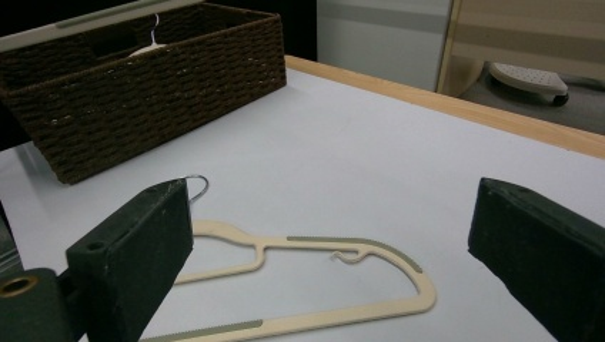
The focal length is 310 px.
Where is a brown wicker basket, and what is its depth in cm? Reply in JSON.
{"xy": [102, 103], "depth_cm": 36.9}
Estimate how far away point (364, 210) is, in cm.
31.2
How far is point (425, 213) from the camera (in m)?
0.30
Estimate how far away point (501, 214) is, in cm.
7.9
